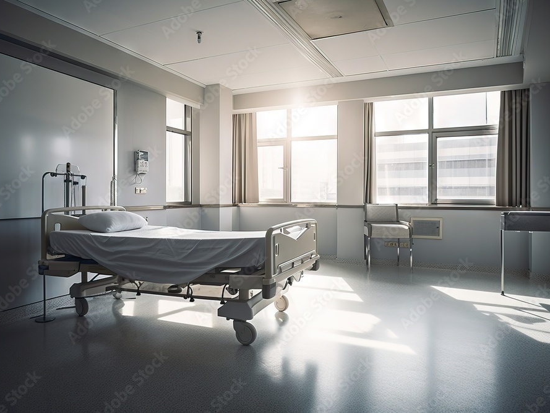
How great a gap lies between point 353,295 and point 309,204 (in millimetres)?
2640

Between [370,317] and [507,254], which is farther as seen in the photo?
[507,254]

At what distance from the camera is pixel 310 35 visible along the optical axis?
4255mm

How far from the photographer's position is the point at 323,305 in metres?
3.81

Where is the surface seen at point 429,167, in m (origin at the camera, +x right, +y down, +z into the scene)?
(2.28, -0.58, 5.90)

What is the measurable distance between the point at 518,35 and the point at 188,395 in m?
4.61

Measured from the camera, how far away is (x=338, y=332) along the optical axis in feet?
10.0

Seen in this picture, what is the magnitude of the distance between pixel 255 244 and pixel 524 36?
3.42 metres

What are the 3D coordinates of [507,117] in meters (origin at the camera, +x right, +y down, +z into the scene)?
(3.14, -1.20, 5.45)

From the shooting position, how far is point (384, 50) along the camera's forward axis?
4.74 meters

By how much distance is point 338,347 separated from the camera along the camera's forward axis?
9.02ft

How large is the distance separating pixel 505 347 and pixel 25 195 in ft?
13.3

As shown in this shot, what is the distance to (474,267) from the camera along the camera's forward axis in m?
5.61

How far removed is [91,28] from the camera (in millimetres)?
3909

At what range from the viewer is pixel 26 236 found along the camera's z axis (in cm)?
353

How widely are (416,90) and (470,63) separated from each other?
737mm

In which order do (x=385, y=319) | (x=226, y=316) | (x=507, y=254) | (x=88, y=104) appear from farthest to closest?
(x=507, y=254)
(x=88, y=104)
(x=385, y=319)
(x=226, y=316)

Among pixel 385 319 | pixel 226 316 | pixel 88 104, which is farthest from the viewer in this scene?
pixel 88 104

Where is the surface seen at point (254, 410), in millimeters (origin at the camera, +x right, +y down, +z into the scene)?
(-100, 995, 1918)

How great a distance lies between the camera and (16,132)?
341 cm

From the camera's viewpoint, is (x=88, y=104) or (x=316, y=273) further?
(x=316, y=273)

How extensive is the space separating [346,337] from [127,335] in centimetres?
167

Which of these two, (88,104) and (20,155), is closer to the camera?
(20,155)
